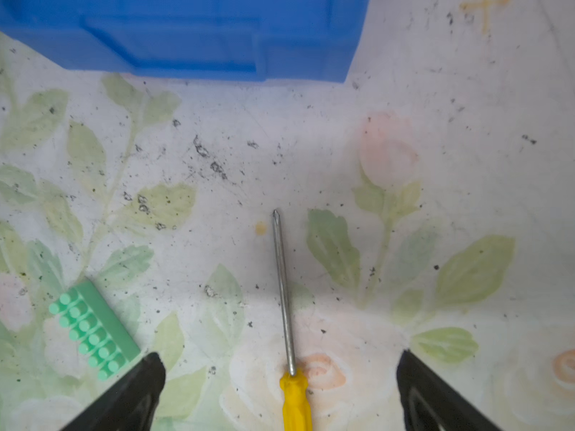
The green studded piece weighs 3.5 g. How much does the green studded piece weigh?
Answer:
The green studded piece weighs 3.5 g.
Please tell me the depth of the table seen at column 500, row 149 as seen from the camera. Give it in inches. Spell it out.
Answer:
Six inches
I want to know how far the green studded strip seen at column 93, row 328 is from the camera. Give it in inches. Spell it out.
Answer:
Six inches
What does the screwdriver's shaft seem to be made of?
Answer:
Metal
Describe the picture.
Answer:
A yellow-handled screwdriver, a green studded piece and part of a blue bin are on a worn, leaf-patterned surface, with two dark gripper tips at the bottom edge.
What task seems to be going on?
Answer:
Picking up the screwdriver
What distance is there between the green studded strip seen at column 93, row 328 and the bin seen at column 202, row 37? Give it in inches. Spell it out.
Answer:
Seven inches
